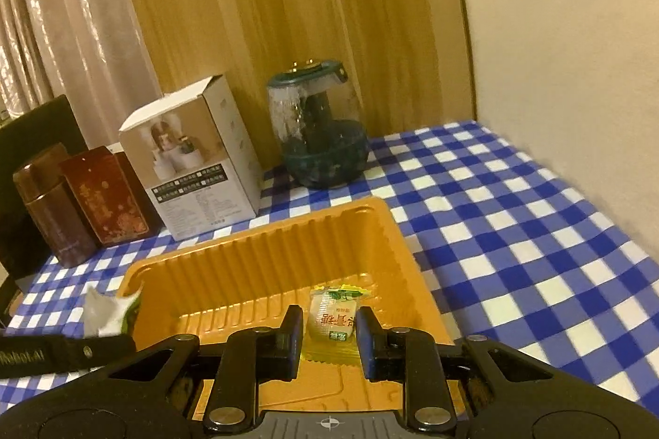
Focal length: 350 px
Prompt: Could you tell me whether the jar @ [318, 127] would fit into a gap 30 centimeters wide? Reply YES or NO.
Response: YES

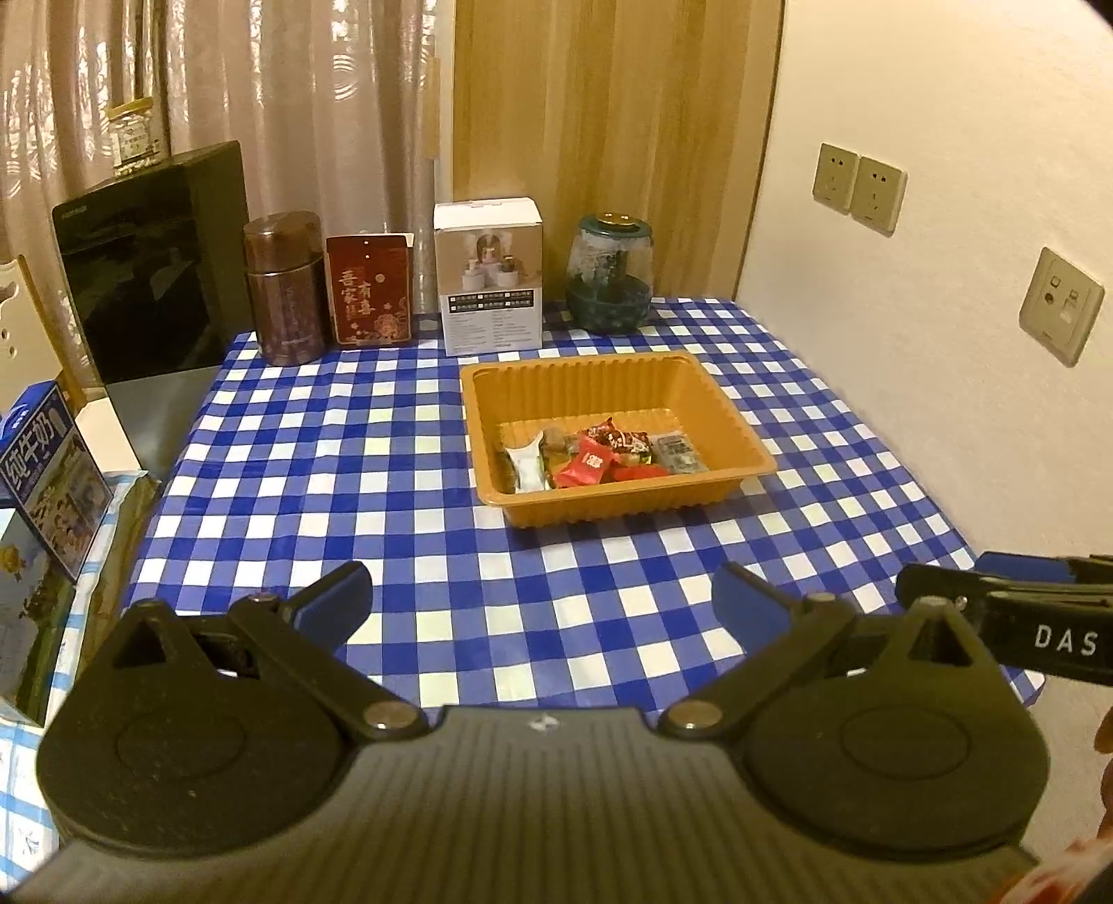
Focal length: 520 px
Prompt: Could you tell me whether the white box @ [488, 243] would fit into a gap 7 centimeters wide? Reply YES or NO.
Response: NO

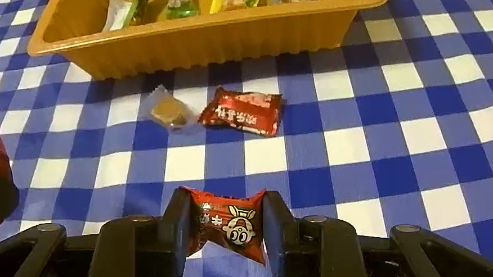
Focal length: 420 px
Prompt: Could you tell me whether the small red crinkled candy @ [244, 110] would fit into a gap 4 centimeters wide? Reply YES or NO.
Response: YES

